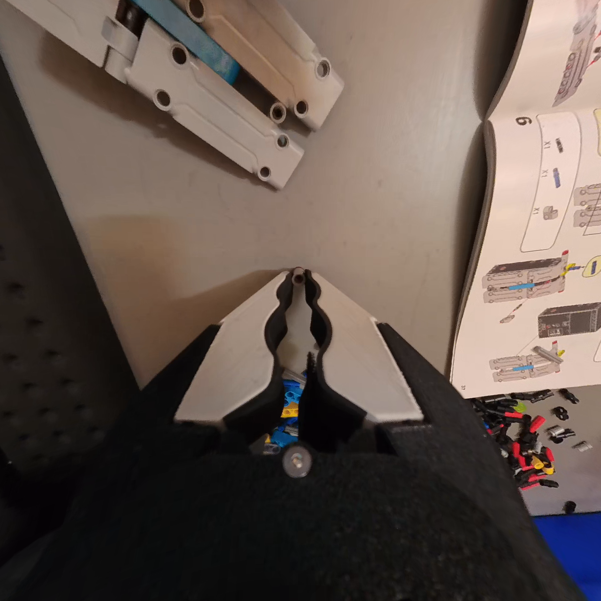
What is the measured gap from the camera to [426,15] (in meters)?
0.114

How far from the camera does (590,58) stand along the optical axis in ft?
0.359

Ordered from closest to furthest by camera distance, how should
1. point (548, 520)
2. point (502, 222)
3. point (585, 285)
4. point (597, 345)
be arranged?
1. point (502, 222)
2. point (585, 285)
3. point (597, 345)
4. point (548, 520)

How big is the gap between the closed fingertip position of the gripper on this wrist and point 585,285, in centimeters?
17.9

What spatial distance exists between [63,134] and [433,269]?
0.711 ft

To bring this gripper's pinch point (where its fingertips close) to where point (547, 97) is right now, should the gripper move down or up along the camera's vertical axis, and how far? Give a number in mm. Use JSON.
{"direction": "up", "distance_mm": 81}

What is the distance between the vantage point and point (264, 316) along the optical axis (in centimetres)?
9.8

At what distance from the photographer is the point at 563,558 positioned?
0.753ft

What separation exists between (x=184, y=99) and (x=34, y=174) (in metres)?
0.093

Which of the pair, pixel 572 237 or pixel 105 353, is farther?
pixel 105 353

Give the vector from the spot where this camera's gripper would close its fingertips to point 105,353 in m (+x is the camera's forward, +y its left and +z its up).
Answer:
(0.014, 0.128, -0.050)

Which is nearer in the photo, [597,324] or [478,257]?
[478,257]

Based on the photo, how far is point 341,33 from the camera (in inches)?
4.56

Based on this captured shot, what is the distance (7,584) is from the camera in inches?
5.77

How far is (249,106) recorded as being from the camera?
0.110 m

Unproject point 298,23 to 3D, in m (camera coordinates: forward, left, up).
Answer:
(0.113, 0.001, 0.125)

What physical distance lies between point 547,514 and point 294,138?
42.6cm

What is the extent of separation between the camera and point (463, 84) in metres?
0.124

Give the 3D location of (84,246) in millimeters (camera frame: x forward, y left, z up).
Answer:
(149, 127, 32)

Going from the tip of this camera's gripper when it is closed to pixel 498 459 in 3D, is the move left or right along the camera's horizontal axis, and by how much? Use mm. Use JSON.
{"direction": "right", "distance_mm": 44}

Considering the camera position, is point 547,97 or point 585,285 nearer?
point 547,97

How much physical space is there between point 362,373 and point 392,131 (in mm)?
126

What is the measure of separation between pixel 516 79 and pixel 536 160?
38 millimetres

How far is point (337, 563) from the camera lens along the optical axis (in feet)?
0.129

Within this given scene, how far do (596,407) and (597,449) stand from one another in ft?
0.182

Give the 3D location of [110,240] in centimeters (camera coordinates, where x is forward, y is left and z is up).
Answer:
(14.8, 11.1, 3.5)

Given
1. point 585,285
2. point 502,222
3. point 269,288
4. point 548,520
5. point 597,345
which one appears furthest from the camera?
point 548,520
